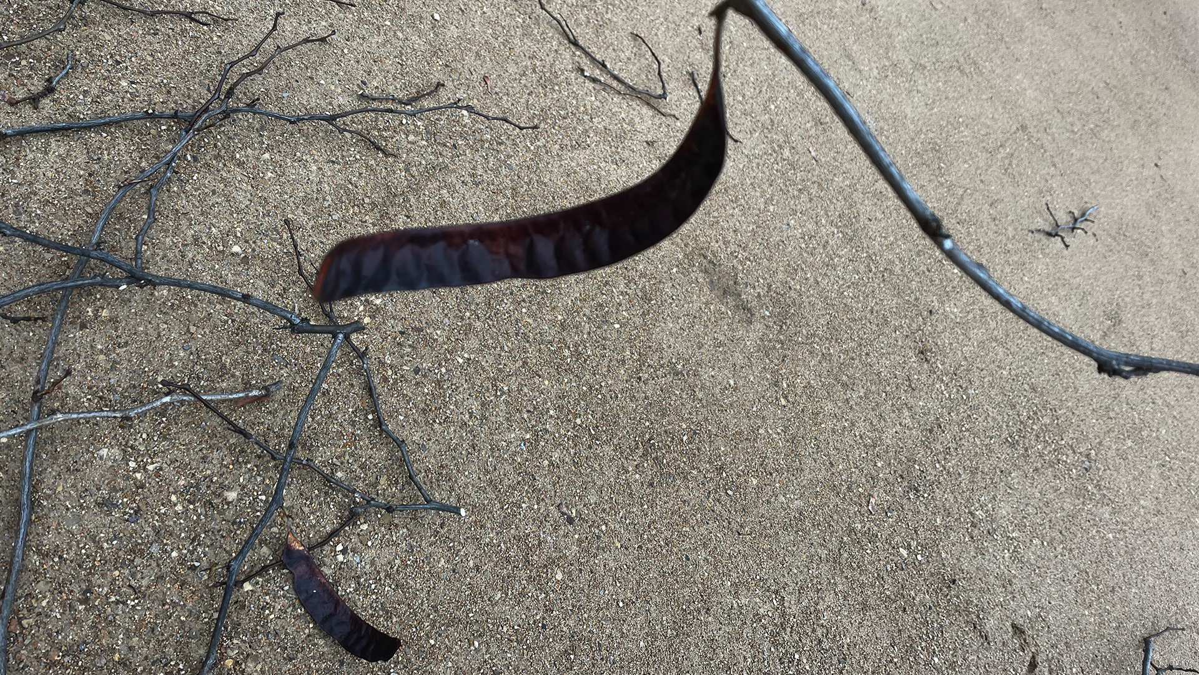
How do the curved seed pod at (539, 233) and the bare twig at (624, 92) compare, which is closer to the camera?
The curved seed pod is in front.
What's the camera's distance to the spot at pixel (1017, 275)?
About 55.9 cm from the camera.
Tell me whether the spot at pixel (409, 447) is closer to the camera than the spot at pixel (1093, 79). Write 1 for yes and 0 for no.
1
